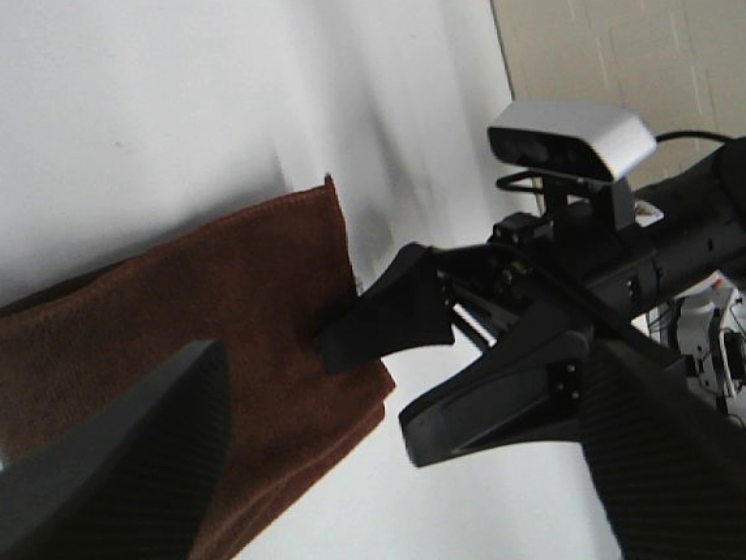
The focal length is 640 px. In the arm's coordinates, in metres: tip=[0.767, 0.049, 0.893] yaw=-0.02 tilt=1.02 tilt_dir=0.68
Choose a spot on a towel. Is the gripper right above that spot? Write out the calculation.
Towel: at (189, 324)
Where the gripper would land: (25, 371)
Error right in the image: about 0.059 m
Error up in the image: about 0.019 m
Image right, in the arm's axes = (cos(yaw), sin(yaw)) = (cos(-0.02), sin(-0.02)) = (1.000, -0.020)
Image up, in the arm's axes = (-sin(yaw), cos(yaw)) = (0.020, 1.000)
Move = error right * image right + error up * image up = 0.059 * (1.000, -0.020) + 0.019 * (0.020, 1.000) = (0.059, 0.018) m
Goal = tip + move = (0.767, 0.049) + (0.059, 0.018) = (0.826, 0.067) m
Length of the move = sqrt(0.059^2 + 0.018^2) = 0.062 m
Lined up (within 0.02 m)? 0.062 >= 0.02, so no
